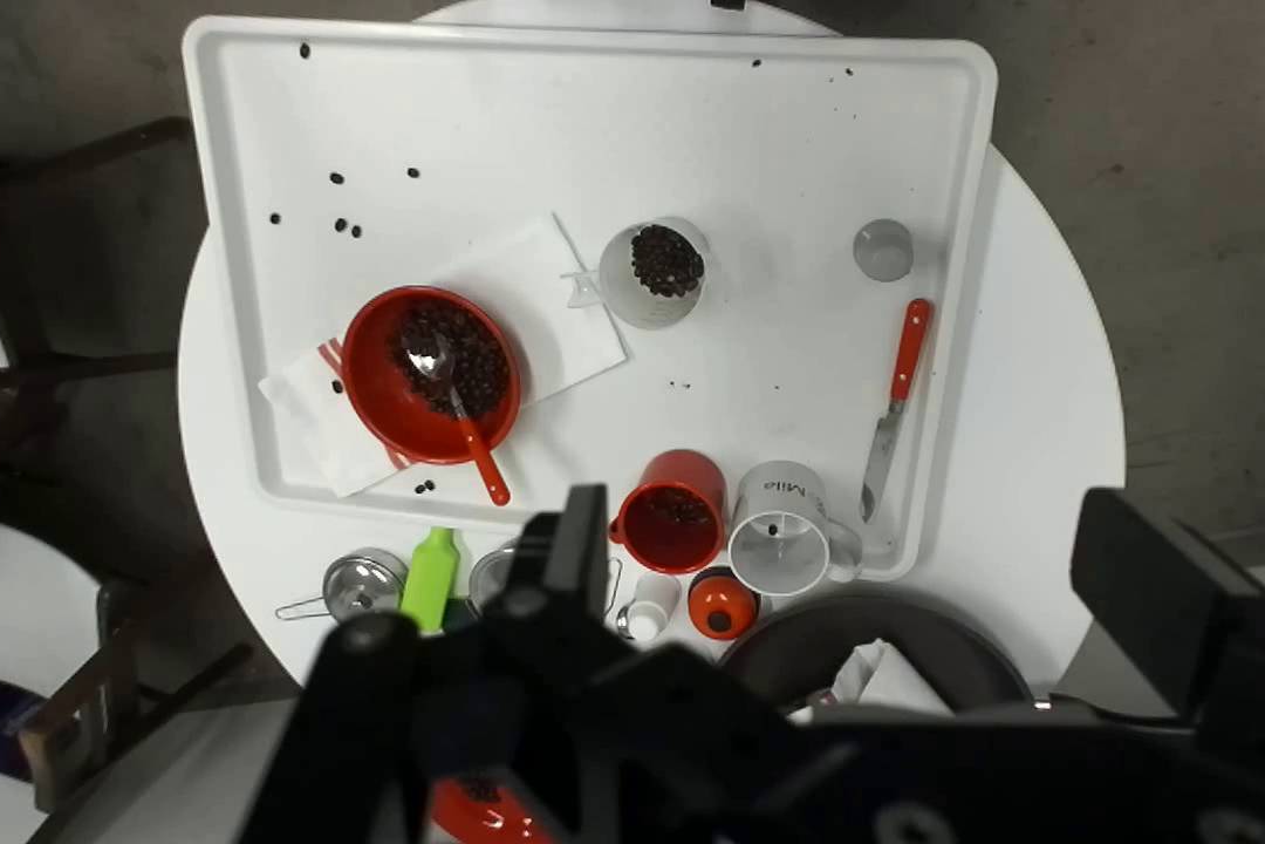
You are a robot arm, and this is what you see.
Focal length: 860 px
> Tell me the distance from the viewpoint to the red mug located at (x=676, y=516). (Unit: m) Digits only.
0.792
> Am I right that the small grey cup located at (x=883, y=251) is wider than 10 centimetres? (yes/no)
No.
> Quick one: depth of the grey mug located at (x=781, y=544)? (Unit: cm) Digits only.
78.1
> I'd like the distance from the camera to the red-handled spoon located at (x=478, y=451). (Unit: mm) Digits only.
759
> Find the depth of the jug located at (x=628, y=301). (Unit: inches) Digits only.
29.1
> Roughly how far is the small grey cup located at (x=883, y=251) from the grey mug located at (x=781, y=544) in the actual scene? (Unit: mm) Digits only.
276
